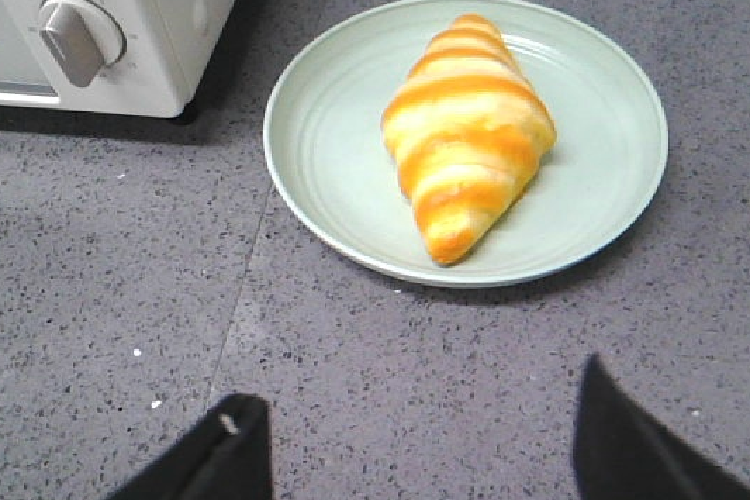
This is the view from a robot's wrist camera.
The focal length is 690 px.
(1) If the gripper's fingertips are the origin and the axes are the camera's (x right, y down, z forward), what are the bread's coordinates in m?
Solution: (0.024, -0.084, 0.195)
